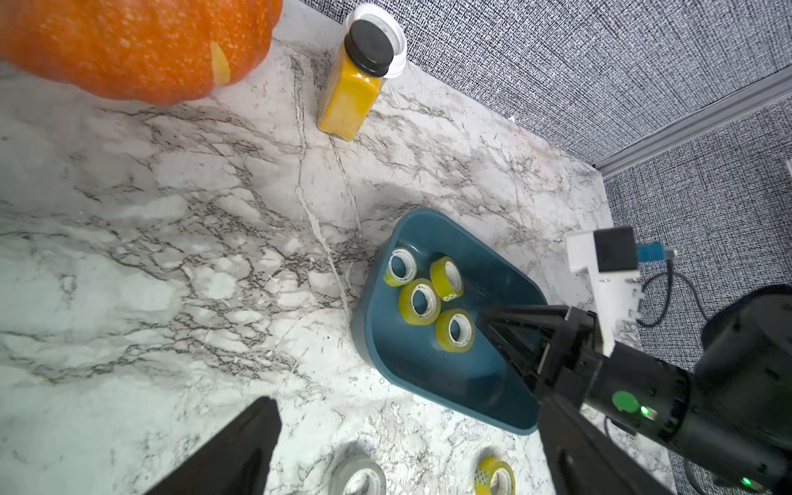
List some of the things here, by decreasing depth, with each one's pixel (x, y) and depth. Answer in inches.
- blue plastic bin: [477, 383]; 13.3 in
- white plastic lid: [397, 34]; 11.8 in
- yellow tape roll: [406, 308]; 11.6 in
- yellow tape roll: [390, 278]; 11.4 in
- white tape roll: [360, 467]; 9.2 in
- yellow bottle: [365, 55]; 9.1 in
- orange pumpkin: [155, 52]; 6.6 in

